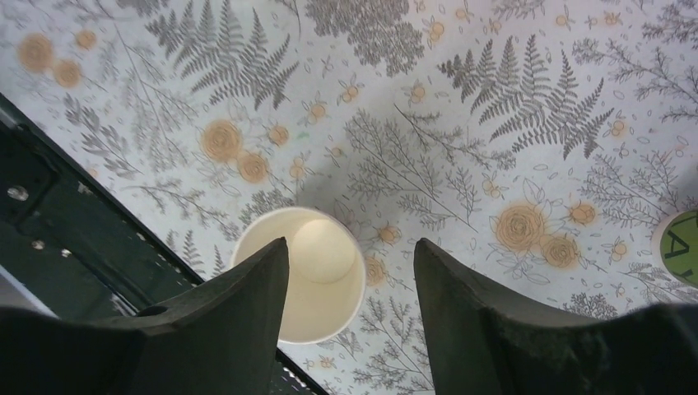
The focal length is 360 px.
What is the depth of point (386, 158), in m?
0.330
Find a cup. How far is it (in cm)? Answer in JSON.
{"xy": [326, 291], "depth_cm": 30.7}
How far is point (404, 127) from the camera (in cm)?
32.8
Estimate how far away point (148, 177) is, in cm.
34.9
